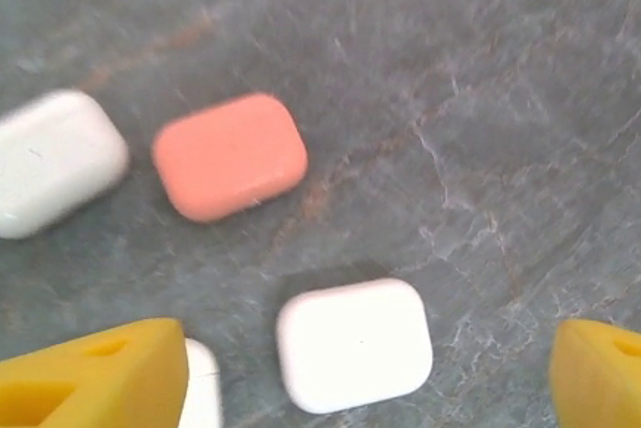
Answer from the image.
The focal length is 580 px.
(1) Is the coral case at 230,155 more than 8 cm in width? Return a boolean.
Solution: false
(2) Find the distance between the white case at 353,344 and the coral case at 230,155. In centimeters, please.
Solution: 8.9
